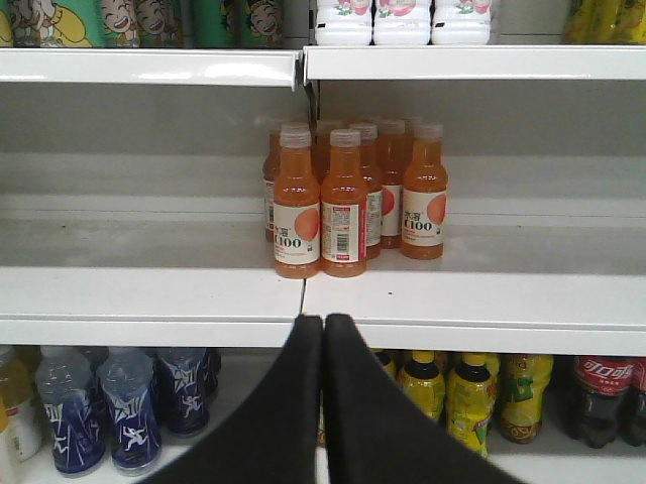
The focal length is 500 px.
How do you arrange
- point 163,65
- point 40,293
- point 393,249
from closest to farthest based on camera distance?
point 163,65 < point 40,293 < point 393,249

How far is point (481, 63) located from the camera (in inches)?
18.26

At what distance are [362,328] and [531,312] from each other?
0.664ft

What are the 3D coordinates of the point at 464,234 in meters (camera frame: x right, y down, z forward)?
(0.242, 0.011, 0.833)

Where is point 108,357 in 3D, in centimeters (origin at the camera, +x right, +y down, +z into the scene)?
(-29.3, 18.0, 69.9)

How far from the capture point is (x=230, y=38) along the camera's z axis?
0.742m

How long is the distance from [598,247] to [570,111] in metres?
0.225

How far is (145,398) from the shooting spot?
712 millimetres

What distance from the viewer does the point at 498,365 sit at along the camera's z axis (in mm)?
703

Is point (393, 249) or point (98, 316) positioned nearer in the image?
point (98, 316)

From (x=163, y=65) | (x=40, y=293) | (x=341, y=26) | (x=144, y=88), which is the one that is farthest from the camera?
(x=144, y=88)

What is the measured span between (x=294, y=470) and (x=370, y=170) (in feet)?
2.088

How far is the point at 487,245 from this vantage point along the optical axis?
2.582ft

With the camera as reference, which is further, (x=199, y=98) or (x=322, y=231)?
(x=199, y=98)

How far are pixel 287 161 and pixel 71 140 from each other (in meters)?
0.453

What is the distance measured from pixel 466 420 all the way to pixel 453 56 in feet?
1.581

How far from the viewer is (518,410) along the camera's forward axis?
76.6 centimetres

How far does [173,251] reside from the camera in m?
0.766

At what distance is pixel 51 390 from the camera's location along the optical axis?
0.688 metres

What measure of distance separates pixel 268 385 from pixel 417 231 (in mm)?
658

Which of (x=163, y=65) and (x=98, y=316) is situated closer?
(x=163, y=65)

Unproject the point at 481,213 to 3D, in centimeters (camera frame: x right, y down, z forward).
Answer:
(28.4, -2.6, 87.4)

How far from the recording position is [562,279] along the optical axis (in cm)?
67.4
